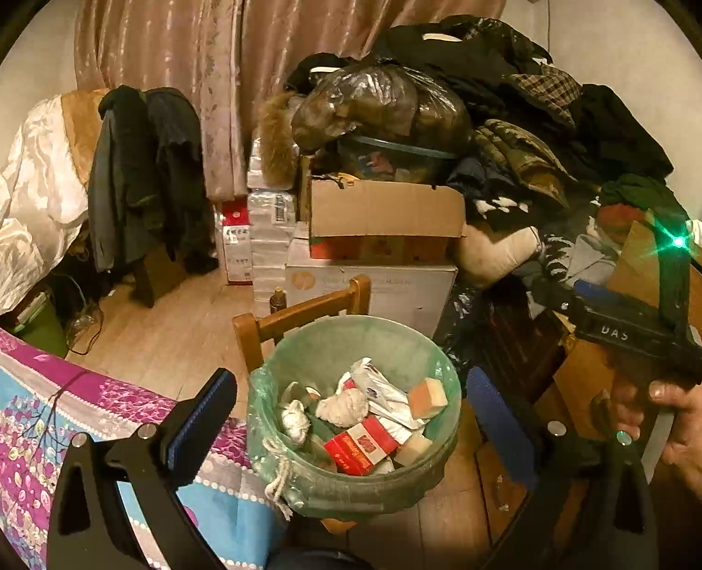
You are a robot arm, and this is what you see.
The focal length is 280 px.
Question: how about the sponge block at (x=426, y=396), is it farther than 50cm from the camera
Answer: No

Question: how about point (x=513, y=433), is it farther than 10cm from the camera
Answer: No

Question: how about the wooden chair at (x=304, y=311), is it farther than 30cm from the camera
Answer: Yes

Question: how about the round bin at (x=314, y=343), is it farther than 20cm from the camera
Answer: Yes

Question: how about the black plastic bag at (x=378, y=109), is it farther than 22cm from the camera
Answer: Yes

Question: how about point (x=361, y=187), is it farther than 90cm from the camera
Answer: No

